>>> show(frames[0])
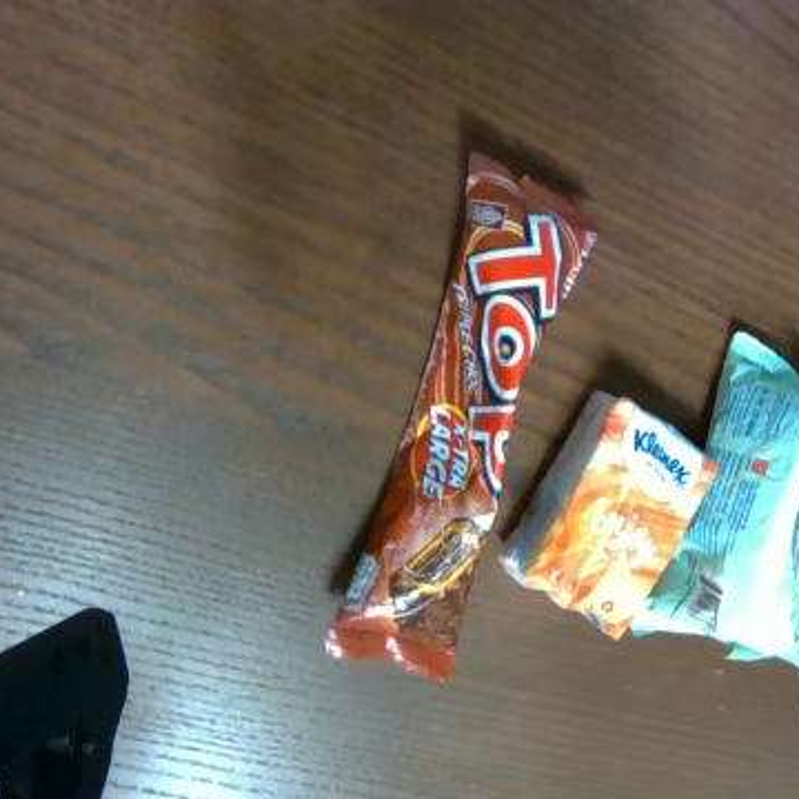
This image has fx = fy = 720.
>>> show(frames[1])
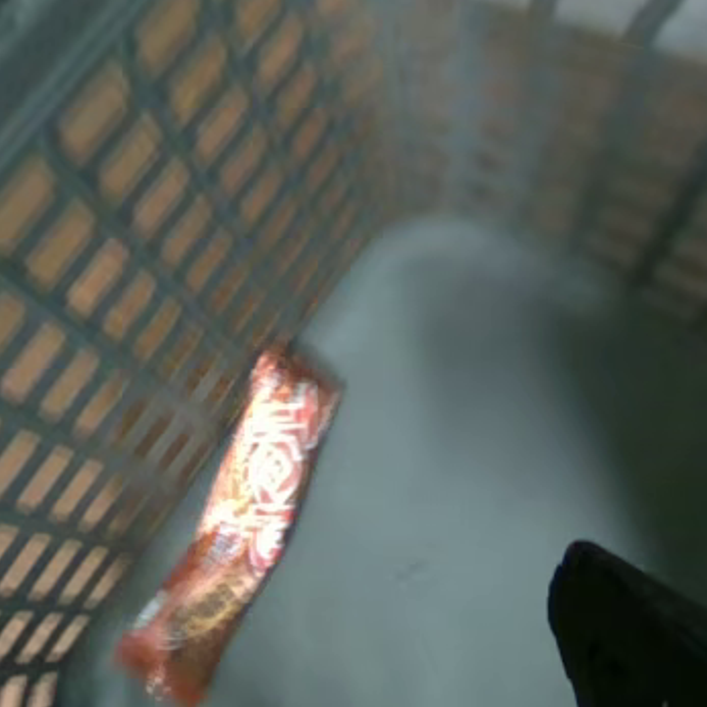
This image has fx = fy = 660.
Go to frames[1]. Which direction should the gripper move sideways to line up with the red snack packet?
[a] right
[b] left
b
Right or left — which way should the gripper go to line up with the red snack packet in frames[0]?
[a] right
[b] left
a
